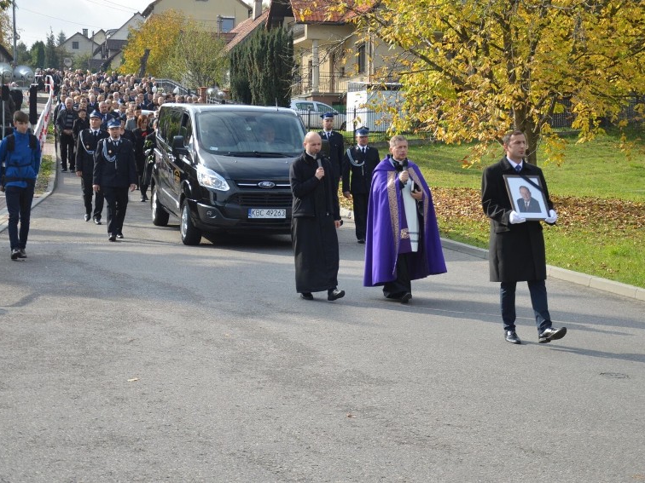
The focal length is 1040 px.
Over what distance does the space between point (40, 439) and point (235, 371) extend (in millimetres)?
1997

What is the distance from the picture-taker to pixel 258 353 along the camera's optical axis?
8.09 meters

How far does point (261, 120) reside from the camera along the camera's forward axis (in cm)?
1660

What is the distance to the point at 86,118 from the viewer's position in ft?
89.3

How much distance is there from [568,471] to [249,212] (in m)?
10.1

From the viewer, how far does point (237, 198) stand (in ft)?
49.4

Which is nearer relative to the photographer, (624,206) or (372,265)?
(372,265)

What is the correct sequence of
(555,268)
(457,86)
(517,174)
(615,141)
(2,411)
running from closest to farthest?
(2,411), (517,174), (555,268), (457,86), (615,141)

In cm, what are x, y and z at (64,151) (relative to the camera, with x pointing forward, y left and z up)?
(2839, 707, 248)

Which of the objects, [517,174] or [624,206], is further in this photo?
[624,206]

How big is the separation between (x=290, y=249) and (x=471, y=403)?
9.13 metres

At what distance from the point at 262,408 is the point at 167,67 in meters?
71.7

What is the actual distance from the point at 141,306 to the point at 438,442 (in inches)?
198

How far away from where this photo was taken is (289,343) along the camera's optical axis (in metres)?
8.53

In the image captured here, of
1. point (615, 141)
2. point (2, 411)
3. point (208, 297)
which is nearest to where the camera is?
point (2, 411)

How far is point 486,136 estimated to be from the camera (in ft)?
65.3

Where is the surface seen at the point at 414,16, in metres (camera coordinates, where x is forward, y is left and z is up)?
(20.04, -1.77, 4.36)

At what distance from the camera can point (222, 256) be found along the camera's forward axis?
14.4 metres

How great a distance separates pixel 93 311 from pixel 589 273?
6.43 meters

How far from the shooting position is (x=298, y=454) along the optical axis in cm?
551

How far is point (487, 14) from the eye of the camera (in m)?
17.8

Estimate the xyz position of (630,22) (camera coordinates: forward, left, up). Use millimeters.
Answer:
(20361, -6071, 4316)

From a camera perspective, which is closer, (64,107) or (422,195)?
(422,195)
